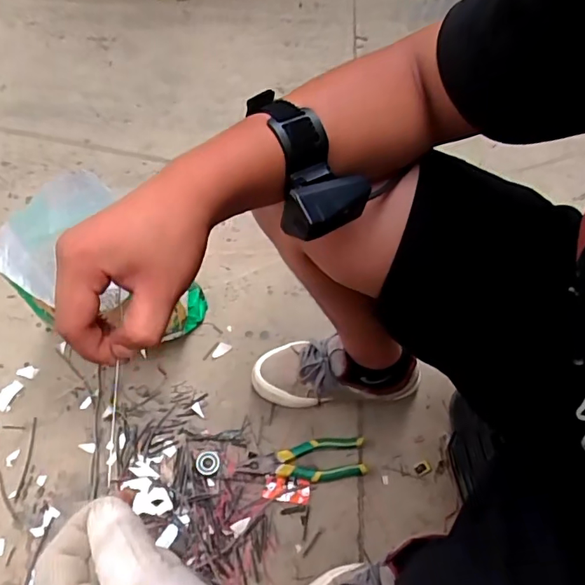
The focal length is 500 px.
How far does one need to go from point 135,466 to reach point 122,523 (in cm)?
56.5

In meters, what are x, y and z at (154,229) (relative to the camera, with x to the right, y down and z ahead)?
(-0.083, -0.038, 0.298)

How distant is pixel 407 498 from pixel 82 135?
100.2 centimetres

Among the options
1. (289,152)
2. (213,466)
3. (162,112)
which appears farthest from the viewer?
(162,112)

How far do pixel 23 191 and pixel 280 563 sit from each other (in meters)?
0.876

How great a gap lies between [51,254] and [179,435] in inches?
13.94

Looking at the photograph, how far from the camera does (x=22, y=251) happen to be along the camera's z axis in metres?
0.739

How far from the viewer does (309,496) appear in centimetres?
74.7

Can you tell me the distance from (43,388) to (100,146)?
0.554m

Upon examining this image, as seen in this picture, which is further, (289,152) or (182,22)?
(182,22)

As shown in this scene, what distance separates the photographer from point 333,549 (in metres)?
0.716

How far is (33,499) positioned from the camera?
0.751 m

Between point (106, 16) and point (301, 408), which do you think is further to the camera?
point (106, 16)

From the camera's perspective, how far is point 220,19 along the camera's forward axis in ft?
4.317

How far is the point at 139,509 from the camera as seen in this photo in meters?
0.732

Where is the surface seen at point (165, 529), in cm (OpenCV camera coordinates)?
(-18.5, 34.6, 72.2)

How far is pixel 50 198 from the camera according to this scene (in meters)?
0.722

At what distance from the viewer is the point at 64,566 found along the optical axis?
0.240m

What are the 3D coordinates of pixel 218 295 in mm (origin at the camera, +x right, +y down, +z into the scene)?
(-134, 6, 900)

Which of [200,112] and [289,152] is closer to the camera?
[289,152]

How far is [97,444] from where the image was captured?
79.3cm

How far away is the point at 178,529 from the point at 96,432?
20.9cm

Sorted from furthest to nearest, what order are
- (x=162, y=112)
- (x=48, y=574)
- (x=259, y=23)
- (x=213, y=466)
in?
(x=259, y=23) > (x=162, y=112) > (x=213, y=466) > (x=48, y=574)
